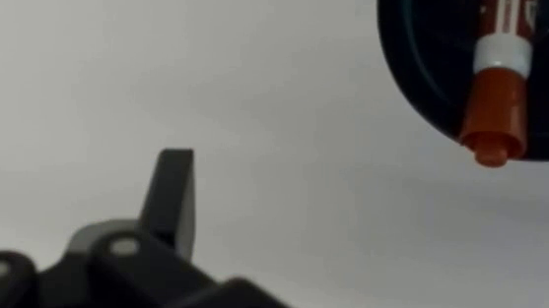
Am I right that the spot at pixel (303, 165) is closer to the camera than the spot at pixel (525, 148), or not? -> No
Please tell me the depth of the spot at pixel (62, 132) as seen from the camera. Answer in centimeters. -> 33.6 cm
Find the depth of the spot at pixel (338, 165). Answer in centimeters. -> 33.6 cm
